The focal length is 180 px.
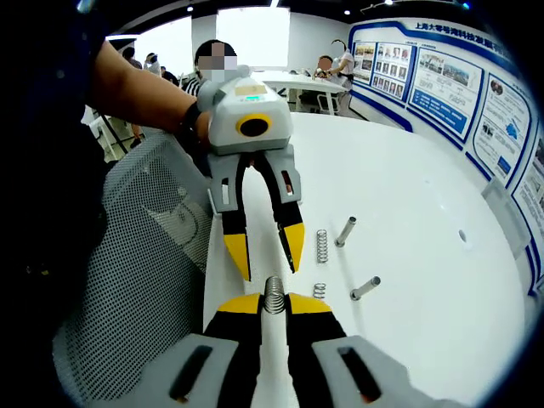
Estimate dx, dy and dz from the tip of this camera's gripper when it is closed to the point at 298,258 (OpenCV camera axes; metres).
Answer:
(0.018, -0.016, 0.039)

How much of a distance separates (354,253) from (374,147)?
43.8 cm

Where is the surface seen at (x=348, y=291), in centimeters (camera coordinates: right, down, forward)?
(9.9, 11.1, 21.2)

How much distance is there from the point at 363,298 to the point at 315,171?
0.28m

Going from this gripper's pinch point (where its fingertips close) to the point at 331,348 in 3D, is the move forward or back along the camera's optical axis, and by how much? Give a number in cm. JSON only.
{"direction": "back", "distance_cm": 7.6}

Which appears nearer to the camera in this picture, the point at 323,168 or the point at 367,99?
the point at 323,168

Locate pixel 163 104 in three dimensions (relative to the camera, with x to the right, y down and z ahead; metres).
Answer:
(-0.162, -0.154, 0.189)

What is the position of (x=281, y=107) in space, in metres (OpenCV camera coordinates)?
(0.005, -0.079, 0.122)

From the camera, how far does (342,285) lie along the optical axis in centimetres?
22.0

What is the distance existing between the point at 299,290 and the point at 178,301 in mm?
166

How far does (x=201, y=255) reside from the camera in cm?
28.2

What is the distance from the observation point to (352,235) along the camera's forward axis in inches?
10.90

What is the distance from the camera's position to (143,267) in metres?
0.17

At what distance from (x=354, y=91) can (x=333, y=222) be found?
4.33 m

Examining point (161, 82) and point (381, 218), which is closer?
point (161, 82)

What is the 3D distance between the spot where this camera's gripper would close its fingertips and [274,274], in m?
0.11

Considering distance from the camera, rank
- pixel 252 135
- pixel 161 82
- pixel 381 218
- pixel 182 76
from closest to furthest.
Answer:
pixel 252 135 → pixel 161 82 → pixel 381 218 → pixel 182 76

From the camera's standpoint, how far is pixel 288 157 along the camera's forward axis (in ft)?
0.58

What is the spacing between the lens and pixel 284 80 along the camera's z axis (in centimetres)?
167.8

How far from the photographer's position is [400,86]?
1796 millimetres

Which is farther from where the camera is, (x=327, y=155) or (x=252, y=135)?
(x=327, y=155)

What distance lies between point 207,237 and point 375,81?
12.559 ft

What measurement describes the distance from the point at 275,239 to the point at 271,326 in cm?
12.8

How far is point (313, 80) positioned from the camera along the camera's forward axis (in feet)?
6.48

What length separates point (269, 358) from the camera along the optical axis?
6.08 inches

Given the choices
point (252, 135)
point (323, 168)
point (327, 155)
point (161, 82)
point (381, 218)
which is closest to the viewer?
point (252, 135)

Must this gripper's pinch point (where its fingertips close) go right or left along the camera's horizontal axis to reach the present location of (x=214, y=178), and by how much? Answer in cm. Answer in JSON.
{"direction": "left", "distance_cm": 6.3}
